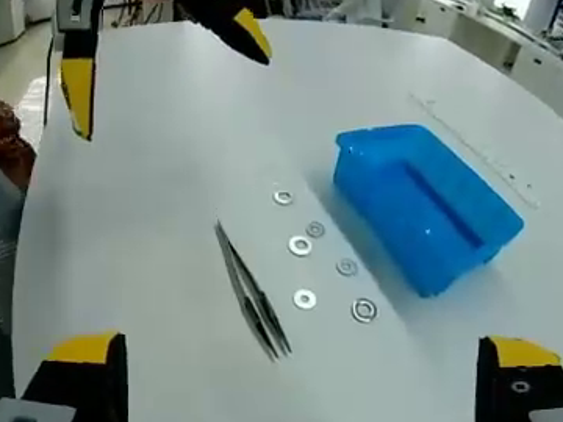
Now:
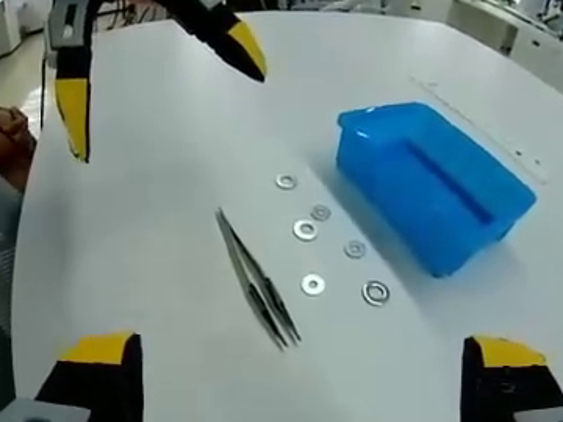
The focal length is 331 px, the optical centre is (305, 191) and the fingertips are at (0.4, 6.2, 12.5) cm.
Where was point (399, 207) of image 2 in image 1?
[391, 228]
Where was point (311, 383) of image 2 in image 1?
[300, 395]
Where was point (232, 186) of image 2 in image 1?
[230, 199]
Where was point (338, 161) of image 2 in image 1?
[335, 179]
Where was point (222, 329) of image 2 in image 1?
[217, 338]
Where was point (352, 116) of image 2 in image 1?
[351, 136]
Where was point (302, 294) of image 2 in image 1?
[294, 308]
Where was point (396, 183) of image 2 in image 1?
[390, 204]
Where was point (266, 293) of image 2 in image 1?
[260, 306]
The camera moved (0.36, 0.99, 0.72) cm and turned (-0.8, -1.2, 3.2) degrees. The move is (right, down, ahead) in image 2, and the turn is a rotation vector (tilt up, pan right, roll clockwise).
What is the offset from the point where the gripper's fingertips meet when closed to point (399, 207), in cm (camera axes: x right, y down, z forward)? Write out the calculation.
Same point in image 1: (391, 228)
Lens distortion: too large to triangulate
Depth by eye: about 25.5 cm
Right of the camera: about 7.4 cm
Down from the camera: about 1.3 cm
From the fingertips = (right, down, depth) - fingertips = (7.4, 1.3, 25.5) - (0.4, 6.2, 12.5) = (7.0, -4.9, 13.0) cm
If I closed now, would that point be between the fingertips? no
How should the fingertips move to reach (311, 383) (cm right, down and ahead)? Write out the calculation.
Same point in image 1: (300, 395)
Lens distortion: too large to triangulate
Depth by eye: about 17.1 cm
Right of the camera: about 0.4 cm
Down from the camera: about 11.3 cm
From the fingertips = (right, down, depth) - fingertips = (0.4, 11.3, 17.1) - (0.4, 6.2, 12.5) = (0.0, 5.1, 4.6) cm
If I closed now, would that point be between the fingertips? no
